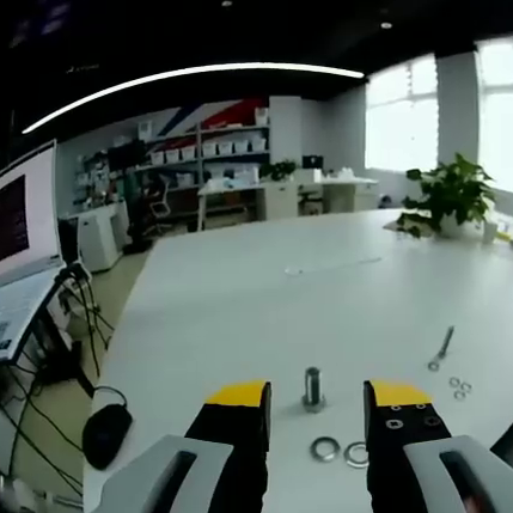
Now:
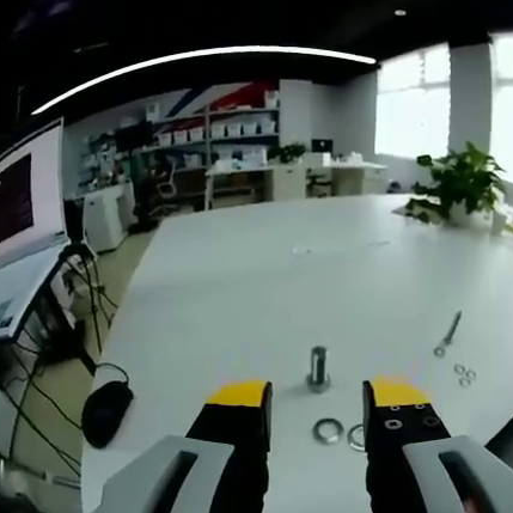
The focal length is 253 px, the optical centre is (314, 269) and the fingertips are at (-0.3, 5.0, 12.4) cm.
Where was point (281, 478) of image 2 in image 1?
[280, 493]
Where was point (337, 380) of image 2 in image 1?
[332, 399]
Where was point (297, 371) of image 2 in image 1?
[292, 389]
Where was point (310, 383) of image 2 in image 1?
[305, 403]
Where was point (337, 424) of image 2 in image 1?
[334, 442]
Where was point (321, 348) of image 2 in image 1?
[314, 369]
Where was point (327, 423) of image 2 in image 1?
[323, 442]
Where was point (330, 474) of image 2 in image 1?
[328, 489]
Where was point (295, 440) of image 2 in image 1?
[293, 458]
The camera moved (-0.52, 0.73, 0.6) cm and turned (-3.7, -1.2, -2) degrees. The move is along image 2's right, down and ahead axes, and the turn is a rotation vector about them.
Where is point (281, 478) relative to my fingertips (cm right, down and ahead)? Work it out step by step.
Match in image 1: (280, 493)
Lens distortion: too large to triangulate
Depth by eye ≈ 19.6 cm
Right of the camera ≈ -3.5 cm
Down from the camera ≈ 21.9 cm
From the fingertips = (right, down, depth) - fingertips = (-3.5, 21.9, 19.6) - (-0.3, 5.0, 12.4) = (-3.2, 16.9, 7.2) cm
Would closing now pinch that exact spot? no
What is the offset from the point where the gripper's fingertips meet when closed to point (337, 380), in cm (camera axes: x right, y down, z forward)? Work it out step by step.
Match in image 1: (332, 399)
Lens distortion: too large to triangulate
Depth by eye ≈ 32.2 cm
Right of the camera ≈ 3.2 cm
Down from the camera ≈ 15.2 cm
From the fingertips = (right, down, depth) - fingertips = (3.2, 15.2, 32.2) - (-0.3, 5.0, 12.4) = (3.5, 10.2, 19.8) cm
Would closing now pinch that exact spot? no
